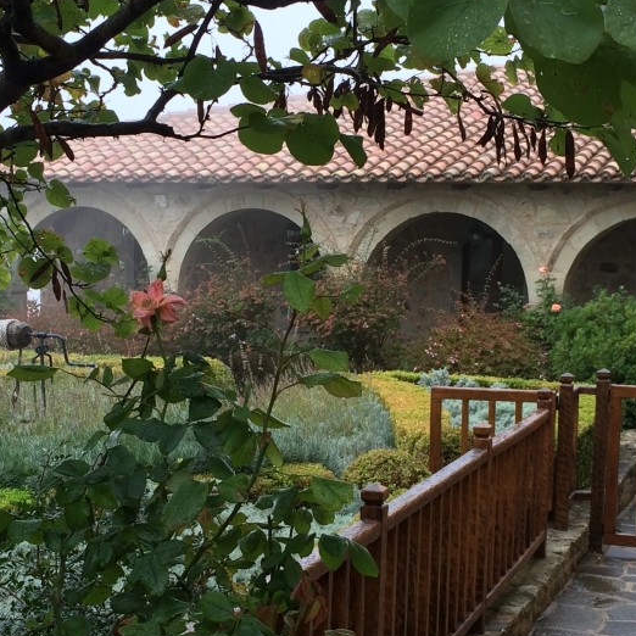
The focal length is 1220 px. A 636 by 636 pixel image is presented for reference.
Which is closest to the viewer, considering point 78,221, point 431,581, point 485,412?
point 431,581

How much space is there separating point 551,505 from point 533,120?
5.50m

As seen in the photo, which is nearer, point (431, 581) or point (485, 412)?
point (431, 581)

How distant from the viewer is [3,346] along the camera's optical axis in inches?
650

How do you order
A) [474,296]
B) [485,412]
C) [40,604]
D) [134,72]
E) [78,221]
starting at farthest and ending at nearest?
[78,221] > [474,296] > [485,412] > [134,72] > [40,604]

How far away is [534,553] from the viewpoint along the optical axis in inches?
271

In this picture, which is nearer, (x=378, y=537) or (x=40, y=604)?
(x=40, y=604)

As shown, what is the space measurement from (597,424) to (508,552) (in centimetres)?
177

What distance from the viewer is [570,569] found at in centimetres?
716

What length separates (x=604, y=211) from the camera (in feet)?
53.4

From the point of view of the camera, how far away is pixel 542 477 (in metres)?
7.00

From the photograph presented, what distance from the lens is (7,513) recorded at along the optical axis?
2.01 m

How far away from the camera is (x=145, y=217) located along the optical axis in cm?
1957

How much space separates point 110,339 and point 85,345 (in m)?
0.69

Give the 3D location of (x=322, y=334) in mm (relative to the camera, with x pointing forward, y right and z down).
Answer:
(15265, 52, 211)

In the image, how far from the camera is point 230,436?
192 cm

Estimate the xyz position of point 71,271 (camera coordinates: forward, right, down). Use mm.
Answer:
(3296, -666, -126)

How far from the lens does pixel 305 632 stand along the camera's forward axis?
3264 mm

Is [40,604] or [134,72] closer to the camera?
[40,604]

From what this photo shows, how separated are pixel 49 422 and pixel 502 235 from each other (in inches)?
355

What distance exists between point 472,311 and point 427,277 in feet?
12.9

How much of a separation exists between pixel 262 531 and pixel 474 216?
599 inches

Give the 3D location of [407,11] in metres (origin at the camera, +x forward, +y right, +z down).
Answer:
(1.35, 0.10, -0.33)
